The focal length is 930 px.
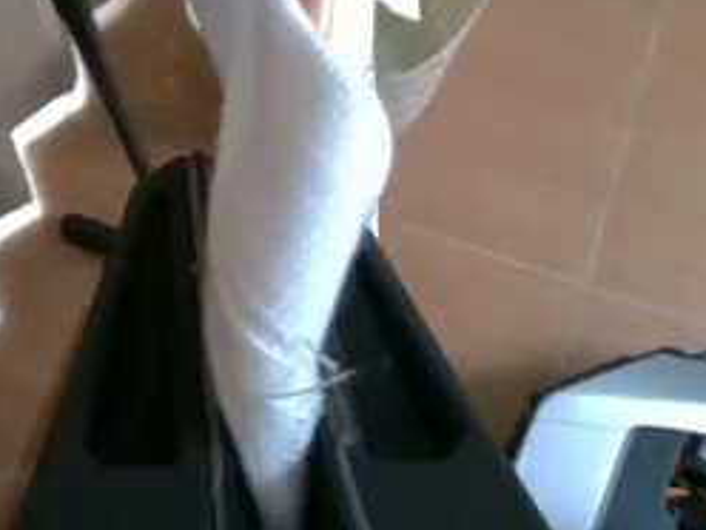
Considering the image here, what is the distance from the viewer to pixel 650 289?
139.1cm

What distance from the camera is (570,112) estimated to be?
147.0cm

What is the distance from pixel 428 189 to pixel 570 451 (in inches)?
18.98

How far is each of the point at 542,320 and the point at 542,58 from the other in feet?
1.365

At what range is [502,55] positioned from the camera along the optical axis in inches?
58.79

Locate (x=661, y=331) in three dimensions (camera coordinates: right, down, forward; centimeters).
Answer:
(41.2, 9.0, 137.0)

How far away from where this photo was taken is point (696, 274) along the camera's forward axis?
1398 mm

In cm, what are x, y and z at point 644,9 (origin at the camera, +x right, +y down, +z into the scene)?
(44.2, -39.7, 152.2)

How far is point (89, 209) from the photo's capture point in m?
1.356

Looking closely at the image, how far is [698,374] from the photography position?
3.602 ft

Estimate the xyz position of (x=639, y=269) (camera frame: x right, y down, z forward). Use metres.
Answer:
(0.392, 0.004, 1.400)

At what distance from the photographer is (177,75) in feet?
4.632

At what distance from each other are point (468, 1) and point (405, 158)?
0.922 ft

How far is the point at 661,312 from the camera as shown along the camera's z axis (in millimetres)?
1379

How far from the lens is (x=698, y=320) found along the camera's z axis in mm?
1375
